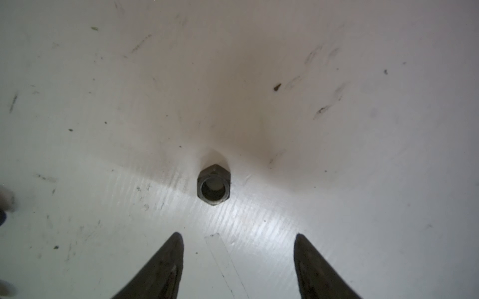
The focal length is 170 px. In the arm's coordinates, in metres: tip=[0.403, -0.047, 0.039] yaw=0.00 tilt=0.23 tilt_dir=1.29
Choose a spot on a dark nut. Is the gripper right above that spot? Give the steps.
Dark nut: at (213, 187)
Going straight down, the gripper lands at: (235, 214)
Error right in the picture ≈ -0.015 m
Error up in the picture ≈ 0.024 m
Picture right, in the arm's axes = (cos(yaw), sin(yaw)) = (cos(0.00), sin(0.00)) = (1.000, 0.000)
Picture up, in the arm's axes = (-sin(yaw), cos(yaw)) = (0.000, 1.000)
Move = error right * picture right + error up * picture up = -0.015 * (1.000, 0.000) + 0.024 * (0.000, 1.000) = (-0.015, 0.024) m
Goal = tip + move = (0.403, -0.047) + (-0.015, 0.024) = (0.388, -0.023) m
Length of the move = sqrt((-0.015)^2 + 0.024^2) = 0.028 m
Lined up (within 0.02 m)? 0.028 >= 0.02, so no
